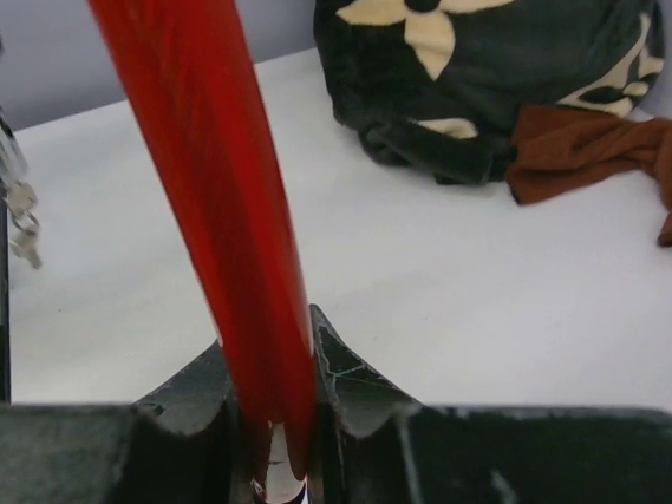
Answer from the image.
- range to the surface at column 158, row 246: 48.2 cm
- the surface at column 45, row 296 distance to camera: 44.2 cm
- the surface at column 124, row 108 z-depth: 65.4 cm
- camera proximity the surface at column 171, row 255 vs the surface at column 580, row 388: The surface at column 580, row 388
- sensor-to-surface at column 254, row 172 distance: 6.0 cm
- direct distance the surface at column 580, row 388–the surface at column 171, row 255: 35.5 cm
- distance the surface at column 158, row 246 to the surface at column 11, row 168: 23.0 cm
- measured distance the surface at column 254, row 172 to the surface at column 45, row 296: 46.2 cm
